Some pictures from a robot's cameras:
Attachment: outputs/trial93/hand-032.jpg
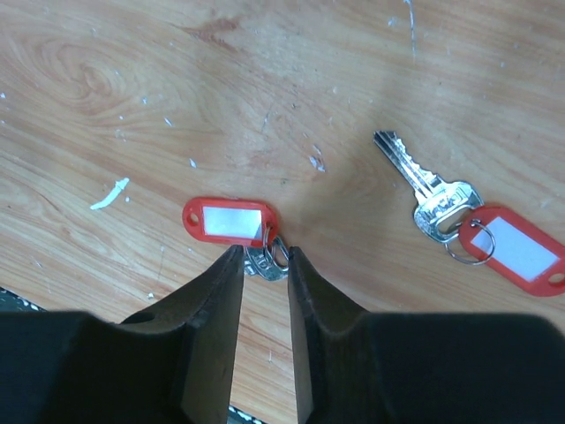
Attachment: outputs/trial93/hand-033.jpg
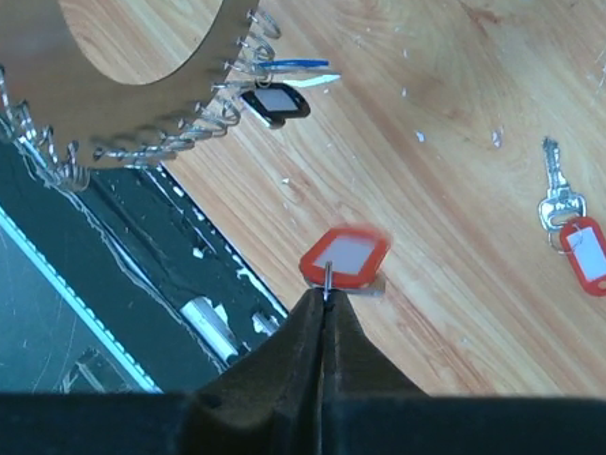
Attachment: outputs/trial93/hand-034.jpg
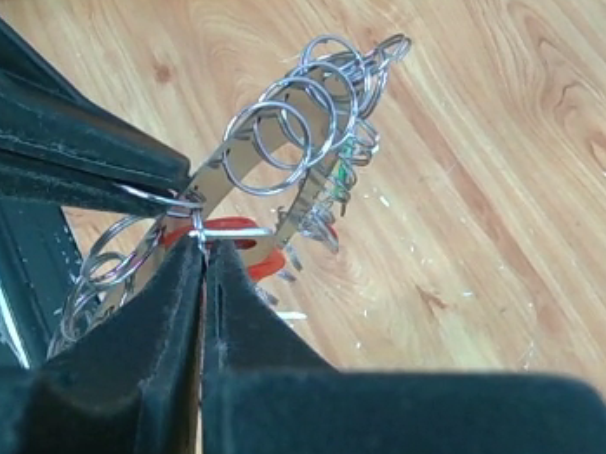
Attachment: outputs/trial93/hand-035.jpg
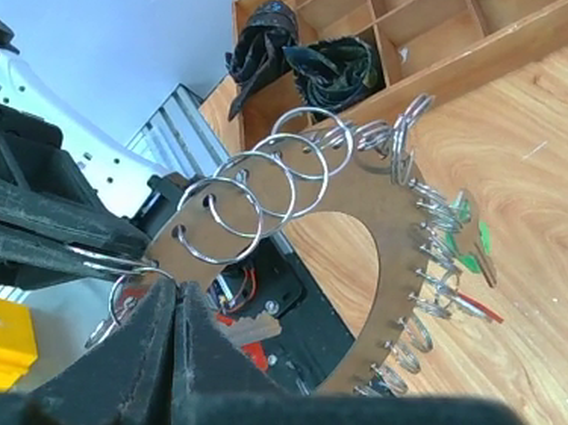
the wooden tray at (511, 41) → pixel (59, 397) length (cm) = 51.0
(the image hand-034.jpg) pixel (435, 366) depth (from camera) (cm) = 45.6
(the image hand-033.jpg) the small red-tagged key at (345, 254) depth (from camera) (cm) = 16.2
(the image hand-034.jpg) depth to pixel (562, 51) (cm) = 50.3
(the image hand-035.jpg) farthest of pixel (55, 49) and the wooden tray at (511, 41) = pixel (55, 49)
